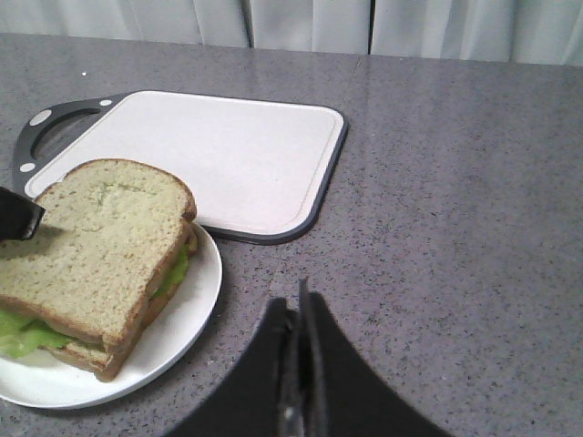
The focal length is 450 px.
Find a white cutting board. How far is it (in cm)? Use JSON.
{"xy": [253, 159], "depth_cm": 48.5}
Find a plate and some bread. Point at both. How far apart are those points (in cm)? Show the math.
Plate: at (39, 381), depth ~ 30.5 cm
Bread: at (114, 231), depth ~ 32.5 cm
Difference in the image plane ~ 10.9 cm
Depth difference = 32.5 - 30.5 = 2.0 cm
Distance = sqrt(difference in the image plane**2 + depth difference**2) = sqrt(10.9**2 + 2.0**2) = 11.1 cm
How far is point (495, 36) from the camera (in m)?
0.64
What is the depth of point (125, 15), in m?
0.77
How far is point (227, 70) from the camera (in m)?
0.68
